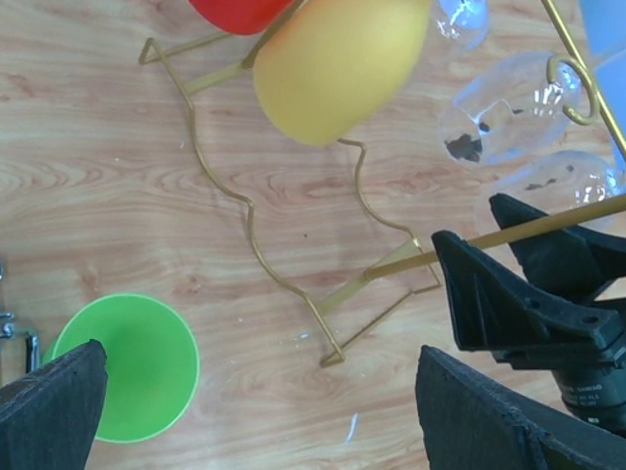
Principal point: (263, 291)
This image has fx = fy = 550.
Give the vector from the gripper fingertips to the green cup in cm, in the camera frame with x forward, y right, z up. -> (18.6, -7.4, -0.6)
